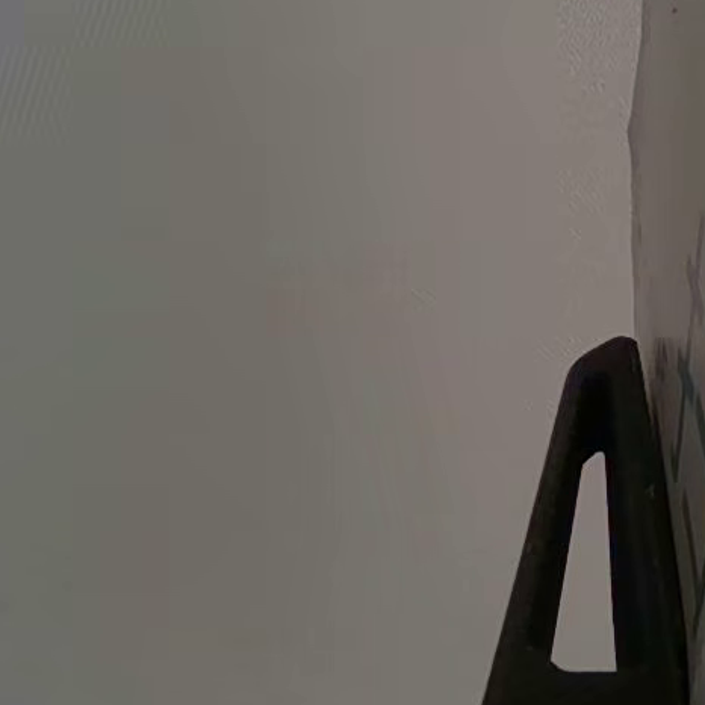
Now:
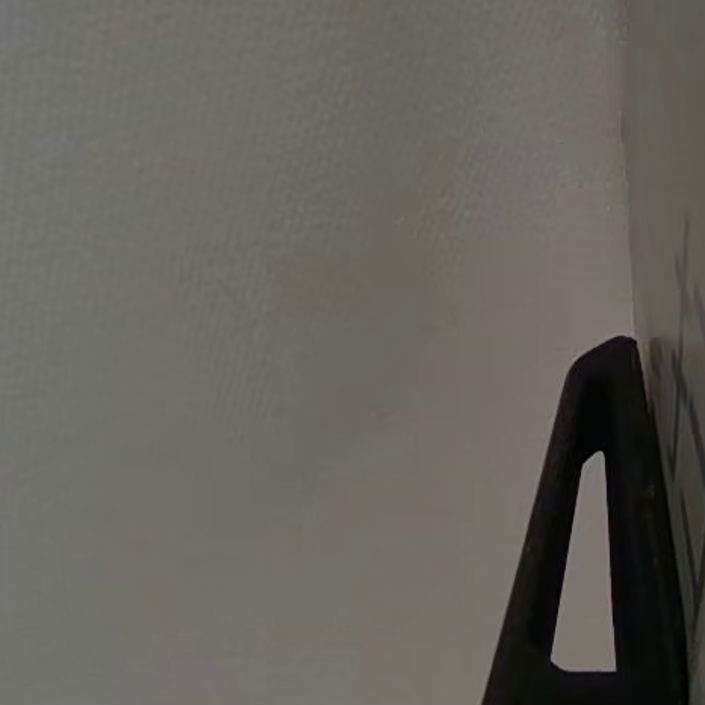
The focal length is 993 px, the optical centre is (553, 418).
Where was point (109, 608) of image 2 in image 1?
[523, 330]
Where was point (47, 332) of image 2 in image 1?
[581, 95]
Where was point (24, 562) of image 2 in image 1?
[497, 278]
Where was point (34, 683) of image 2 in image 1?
[457, 392]
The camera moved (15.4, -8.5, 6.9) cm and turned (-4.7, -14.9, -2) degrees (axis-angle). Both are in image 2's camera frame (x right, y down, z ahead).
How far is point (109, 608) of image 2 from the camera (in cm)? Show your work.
Same point in image 1: (523, 330)
Lens distortion: small
Corrected for the turn = (523, 330) rotated by (4.7, 14.9, 2) degrees = (791, 247)
Parallax in x = 791 - 109 = 682 px
Pixels from centre = 791 - 553 = 238 px
Depth = (focal length × move right - pixels from centre × move ahead) / parallax = (993 × 15.4 - 238 × 6.9) / 682 = (15292.2 - 1642.2) / 682 = 13650 / 682 = 20.0 cm
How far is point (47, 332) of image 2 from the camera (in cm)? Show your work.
Same point in image 1: (581, 95)
Lens distortion: small
Corrected for the turn = (581, 95) rotated by (4.7, 14.9, 2) degrees = (867, -9)
Parallax in x = 867 - 47 = 820 px
Pixels from centre = 867 - 553 = 314 px
Depth = (focal length × move right - pixels from centre × move ahead) / parallax = (993 × 15.4 - 314 × 6.9) / 820 = (15292.2 - 2166.6) / 820 = 13125.6 / 820 = 16.0 cm
